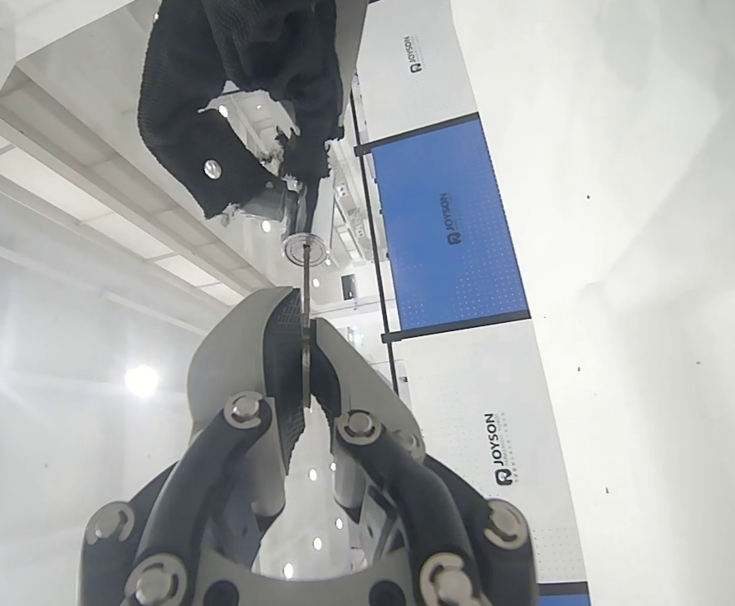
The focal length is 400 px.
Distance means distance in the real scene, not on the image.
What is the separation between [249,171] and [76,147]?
5901mm

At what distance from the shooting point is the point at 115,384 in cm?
447.6

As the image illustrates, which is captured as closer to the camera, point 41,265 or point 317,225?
point 317,225

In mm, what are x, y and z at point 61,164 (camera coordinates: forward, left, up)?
(4153, 3582, 1658)

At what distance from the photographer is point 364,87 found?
10.140 ft

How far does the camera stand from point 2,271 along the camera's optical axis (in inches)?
143.30

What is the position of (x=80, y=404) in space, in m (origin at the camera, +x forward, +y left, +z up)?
(3.986, 3.246, -1.158)

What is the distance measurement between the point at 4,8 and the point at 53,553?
541.1cm

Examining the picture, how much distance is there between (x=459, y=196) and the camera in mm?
2929

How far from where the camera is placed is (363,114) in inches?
121.45

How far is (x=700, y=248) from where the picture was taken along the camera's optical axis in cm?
20.3

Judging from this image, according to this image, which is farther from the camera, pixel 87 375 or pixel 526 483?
pixel 87 375

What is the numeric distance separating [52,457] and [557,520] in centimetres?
449.0

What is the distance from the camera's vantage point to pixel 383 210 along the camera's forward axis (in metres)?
2.986

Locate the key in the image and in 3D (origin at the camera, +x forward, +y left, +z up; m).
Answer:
(306, 362), at (0.122, 0.019, -0.018)

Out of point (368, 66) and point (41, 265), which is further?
point (41, 265)

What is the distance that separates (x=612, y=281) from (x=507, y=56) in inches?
11.20

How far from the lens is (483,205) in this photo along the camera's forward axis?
2888mm
